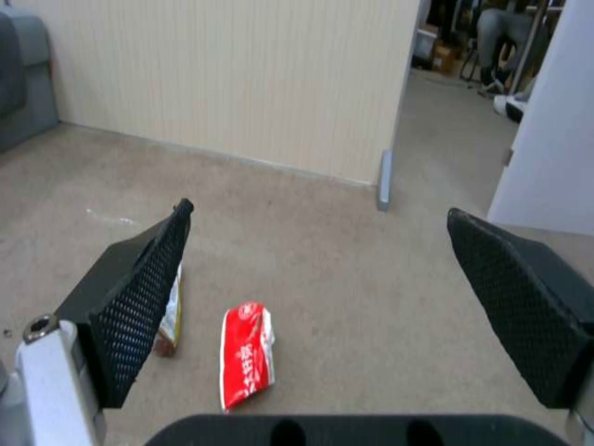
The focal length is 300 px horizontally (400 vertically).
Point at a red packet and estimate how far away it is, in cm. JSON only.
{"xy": [247, 355], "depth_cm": 50.4}
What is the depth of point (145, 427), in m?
0.443
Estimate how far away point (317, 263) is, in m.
0.767
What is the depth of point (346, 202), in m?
1.013
